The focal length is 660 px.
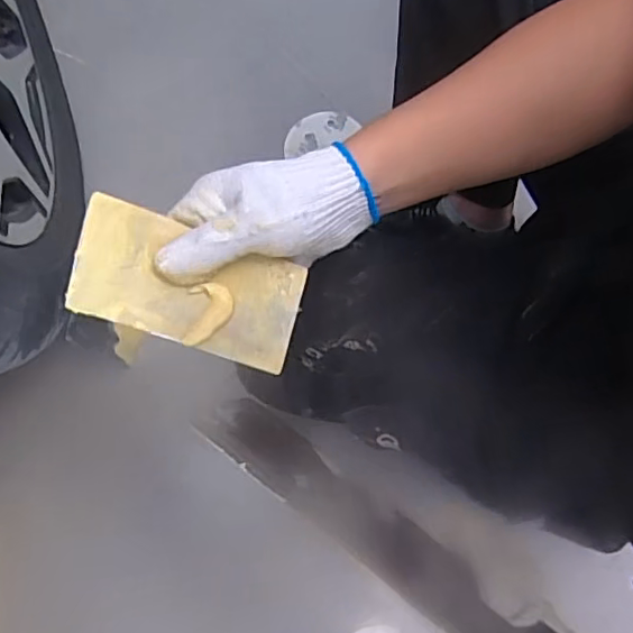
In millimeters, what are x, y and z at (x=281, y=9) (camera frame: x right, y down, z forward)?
(-63, -549, 1150)

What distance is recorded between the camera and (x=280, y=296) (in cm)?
40.7

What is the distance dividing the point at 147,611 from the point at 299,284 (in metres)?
0.557

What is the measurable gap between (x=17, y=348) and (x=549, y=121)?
47.3 centimetres

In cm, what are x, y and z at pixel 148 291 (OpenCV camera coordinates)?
(-9.8, -1.5, 38.5)

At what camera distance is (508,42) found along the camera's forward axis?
421mm

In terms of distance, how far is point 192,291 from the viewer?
1.279 feet

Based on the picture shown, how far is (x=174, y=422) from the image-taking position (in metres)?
0.769

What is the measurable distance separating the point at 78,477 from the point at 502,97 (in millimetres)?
586

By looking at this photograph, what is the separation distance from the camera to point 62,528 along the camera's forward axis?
28.66 inches

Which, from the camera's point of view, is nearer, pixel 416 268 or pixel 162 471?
pixel 416 268

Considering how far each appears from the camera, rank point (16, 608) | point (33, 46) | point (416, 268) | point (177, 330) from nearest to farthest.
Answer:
point (177, 330) < point (416, 268) < point (16, 608) < point (33, 46)

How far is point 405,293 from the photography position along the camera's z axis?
57.3 centimetres

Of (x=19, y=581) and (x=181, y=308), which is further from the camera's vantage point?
(x=19, y=581)

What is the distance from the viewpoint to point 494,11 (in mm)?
523

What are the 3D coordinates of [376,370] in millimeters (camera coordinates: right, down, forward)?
(54, 48, 587)

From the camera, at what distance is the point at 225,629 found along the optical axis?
813 millimetres

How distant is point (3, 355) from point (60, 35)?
0.645 meters

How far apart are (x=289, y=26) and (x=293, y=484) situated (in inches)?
38.97

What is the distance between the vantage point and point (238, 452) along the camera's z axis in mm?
382

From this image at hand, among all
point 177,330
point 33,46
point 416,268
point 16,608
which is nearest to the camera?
point 177,330

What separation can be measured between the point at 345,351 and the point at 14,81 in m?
0.515

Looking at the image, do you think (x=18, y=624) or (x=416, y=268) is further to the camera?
(x=18, y=624)
